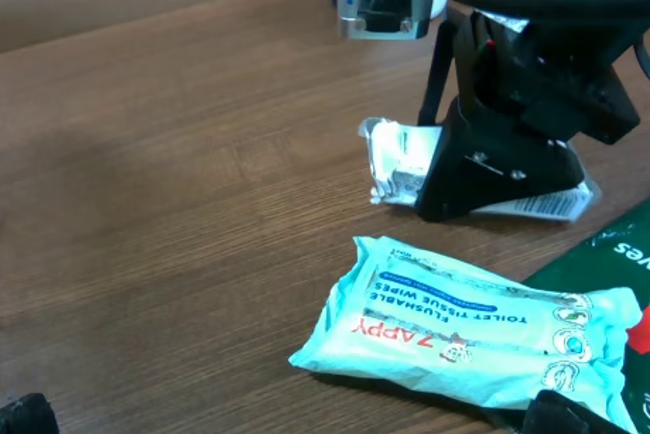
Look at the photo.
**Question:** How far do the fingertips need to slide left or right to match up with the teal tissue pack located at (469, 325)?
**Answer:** That's 2.7in to the right.

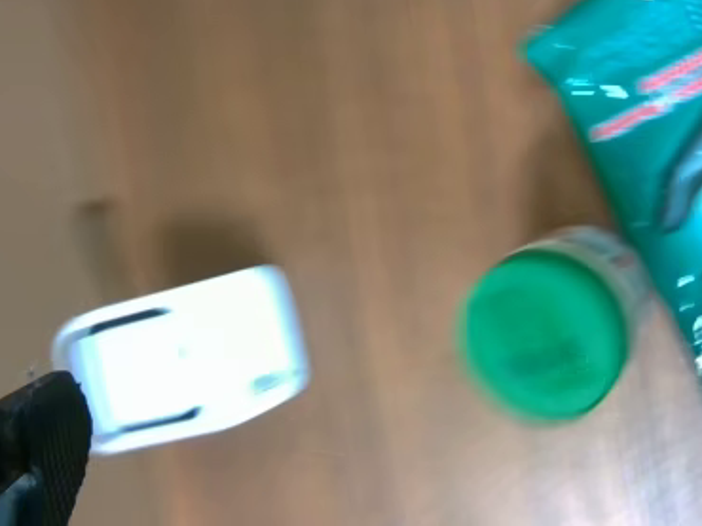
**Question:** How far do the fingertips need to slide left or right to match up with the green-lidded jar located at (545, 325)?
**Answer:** That's 2.0in to the right.

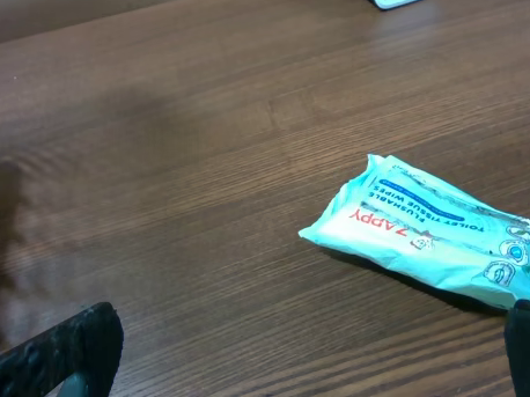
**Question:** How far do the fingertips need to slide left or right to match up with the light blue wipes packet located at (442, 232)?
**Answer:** That's 2.5in to the right.

